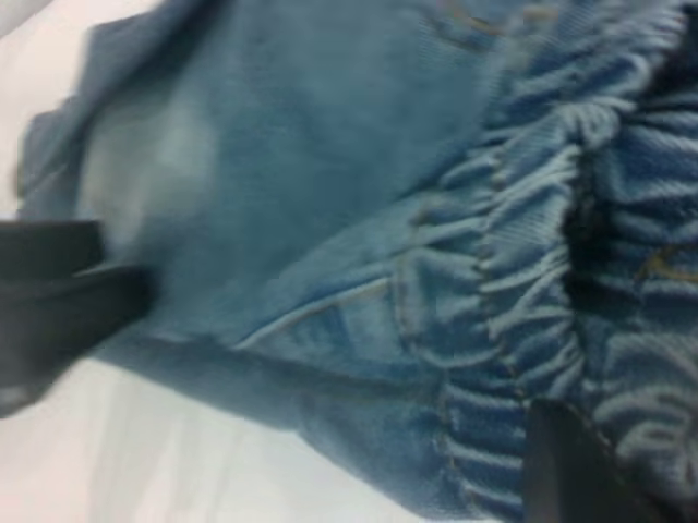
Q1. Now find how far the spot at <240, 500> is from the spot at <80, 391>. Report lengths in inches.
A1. 7.6 in

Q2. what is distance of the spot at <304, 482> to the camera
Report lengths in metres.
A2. 0.252 m

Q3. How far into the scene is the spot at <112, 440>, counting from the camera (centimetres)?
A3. 38.5 cm

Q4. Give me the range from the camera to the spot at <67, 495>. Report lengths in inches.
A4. 16.8 in

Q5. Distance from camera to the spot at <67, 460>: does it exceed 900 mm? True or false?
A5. false

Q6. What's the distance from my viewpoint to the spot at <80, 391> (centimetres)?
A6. 42.8 cm

